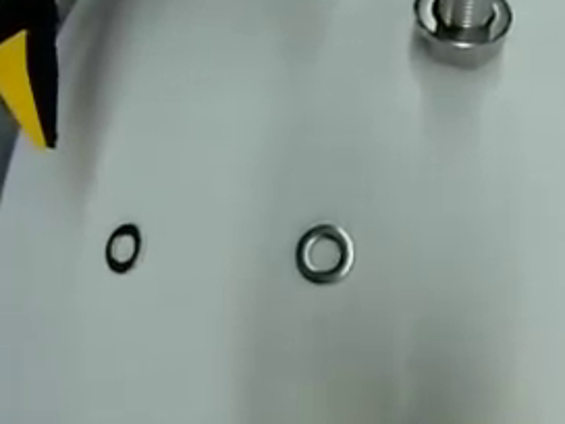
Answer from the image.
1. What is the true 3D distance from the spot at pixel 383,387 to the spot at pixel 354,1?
0.156 meters
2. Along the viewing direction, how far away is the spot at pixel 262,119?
It's 0.168 meters away.
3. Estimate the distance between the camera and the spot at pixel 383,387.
Close to 0.126 meters.
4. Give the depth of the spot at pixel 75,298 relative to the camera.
0.170 meters, roughly.
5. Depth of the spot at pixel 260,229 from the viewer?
Roughly 0.154 meters from the viewpoint.
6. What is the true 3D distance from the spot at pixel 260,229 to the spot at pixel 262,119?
They're about 0.044 meters apart.
